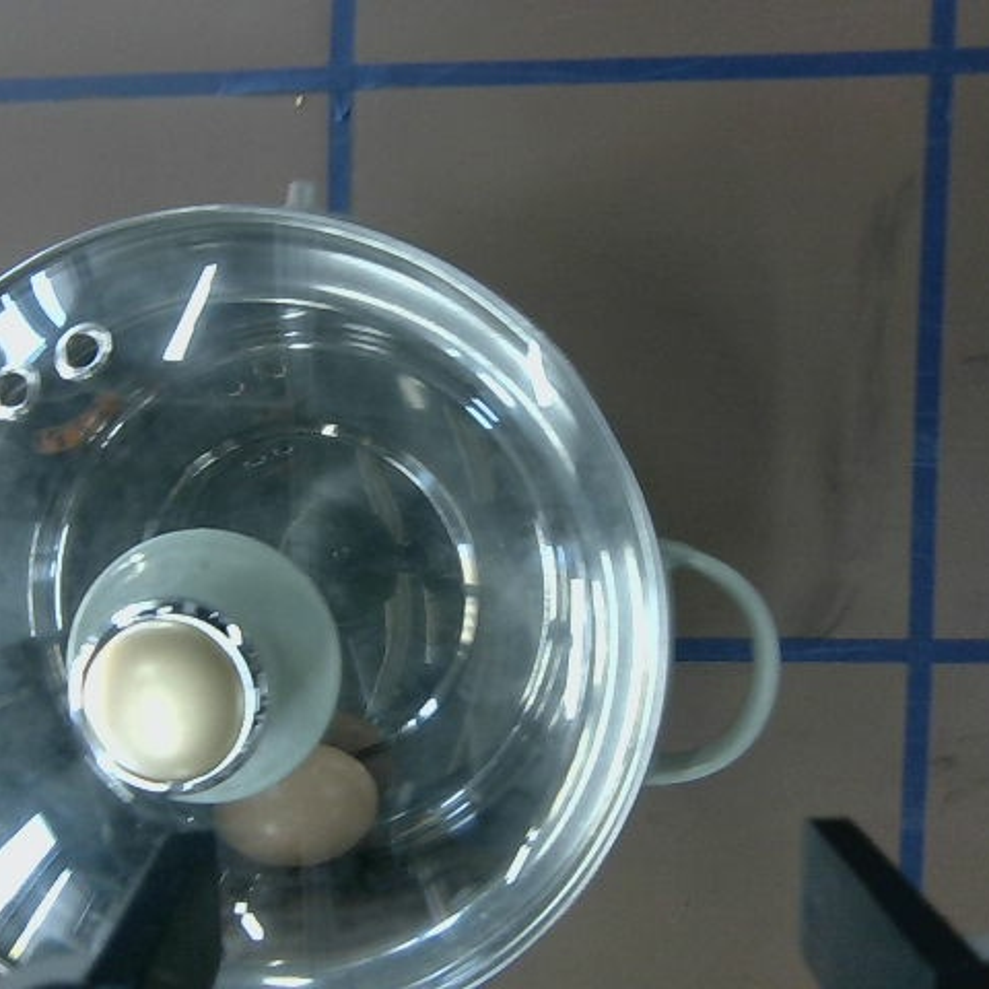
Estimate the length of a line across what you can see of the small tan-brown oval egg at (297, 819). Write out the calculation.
Physical size: about 5.1 cm
Endpoints: (241, 853), (369, 777)
Size in pixels = sqrt((369 - 241)^2 + (853 - 777)^2) = 149 px
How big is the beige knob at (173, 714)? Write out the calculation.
Physical size: about 3.9 cm
Endpoints: (130, 628), (203, 775)
Size in pixels = sqrt((203 - 130)^2 + (775 - 628)^2) = 164 px
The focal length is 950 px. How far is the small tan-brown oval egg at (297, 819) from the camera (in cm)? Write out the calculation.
Depth = focal length * physical size / size in pixels = 950 * 5.1 / 149 = 32.5 cm
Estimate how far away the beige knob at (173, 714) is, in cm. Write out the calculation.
Depth = focal length * physical size / size in pixels = 950 * 3.9 / 164 = 22.6 cm
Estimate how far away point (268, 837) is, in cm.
33.2
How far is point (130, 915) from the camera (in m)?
0.12
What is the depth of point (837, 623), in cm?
38.9
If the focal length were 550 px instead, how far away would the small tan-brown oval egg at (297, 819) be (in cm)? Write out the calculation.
Depth = focal length * physical size / size in pixels = 550 * 5.1 / 149 = 18.8 cm
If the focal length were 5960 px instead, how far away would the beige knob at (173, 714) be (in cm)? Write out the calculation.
Depth = focal length * physical size / size in pixels = 5960 * 3.9 / 164 = 141.7 cm
